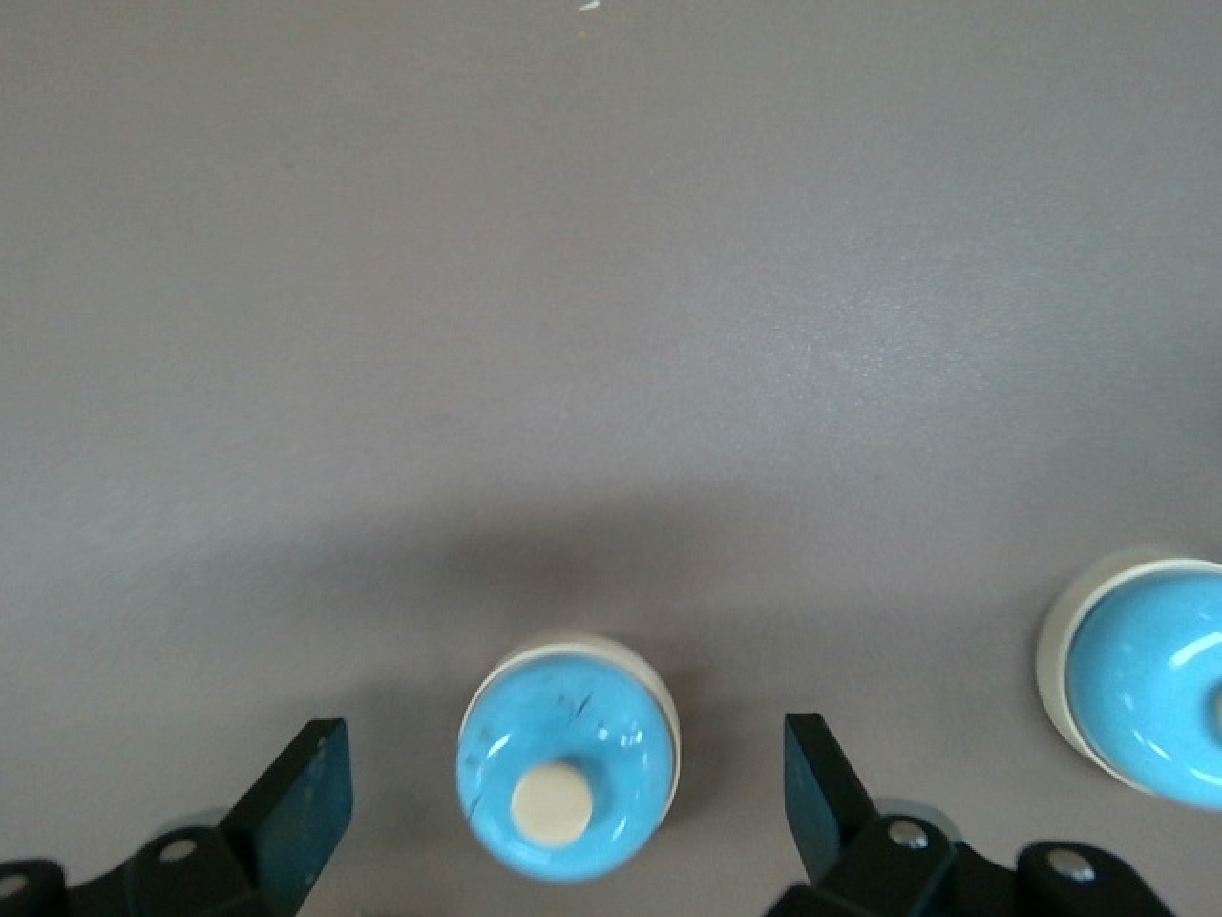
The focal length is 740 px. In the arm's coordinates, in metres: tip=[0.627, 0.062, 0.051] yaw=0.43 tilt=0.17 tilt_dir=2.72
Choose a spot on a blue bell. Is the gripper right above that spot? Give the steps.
Blue bell: pixel (566, 761)
Where the gripper would land: (580, 701)
Gap right in the image ≈ -0.003 m
Gap up in the image ≈ -0.012 m
Image right, in the arm's axes = (cos(yaw), sin(yaw)) = (cos(0.43), sin(0.43)) = (0.909, 0.417)
Image up, in the arm's axes = (-sin(yaw), cos(yaw)) = (-0.417, 0.909)
Move = gap right × image right + gap up × image up = -0.003 × (0.909, 0.417) + (-0.012) × (-0.417, 0.909) = (0.002, -0.012) m
Target = tip + move = (0.627, 0.062) + (0.002, -0.012) = (0.629, 0.050) m
Length of the move = √(0.002² + (-0.012)²) = 0.012 m
Lined up (within 0.02 m)? 0.012 < 0.02, so yes
